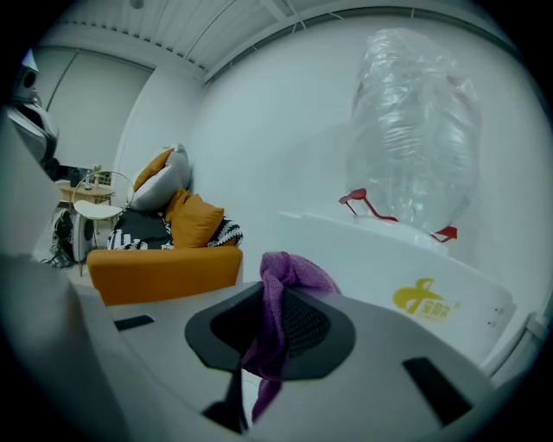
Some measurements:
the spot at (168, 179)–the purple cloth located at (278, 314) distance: 136.7cm.
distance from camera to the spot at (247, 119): 80.5cm.
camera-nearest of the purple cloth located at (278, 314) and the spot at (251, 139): The purple cloth located at (278, 314).
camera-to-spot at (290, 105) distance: 60.5cm.
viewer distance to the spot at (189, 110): 157.4cm.
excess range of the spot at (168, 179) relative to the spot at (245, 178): 20.2cm.
